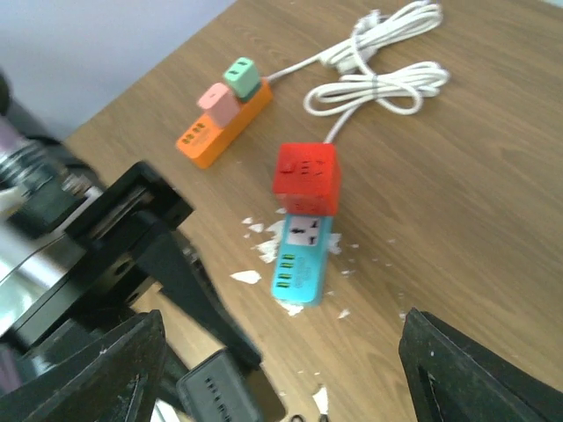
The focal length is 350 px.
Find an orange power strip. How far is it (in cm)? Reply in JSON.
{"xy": [204, 141], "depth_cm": 48.3}
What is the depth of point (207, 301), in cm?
15.2
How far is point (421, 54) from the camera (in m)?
0.48
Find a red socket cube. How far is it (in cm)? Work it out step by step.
Pixel: (308, 176)
Endpoints: (307, 143), (307, 214)
Size in the image = 214 − 143 = 71 px
Physical size ≈ 7.7 cm
Distance from the camera = focal length × physical size / size in the image = 350 × 7.7 / 71 = 38.0 cm
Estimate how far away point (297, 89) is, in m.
0.52
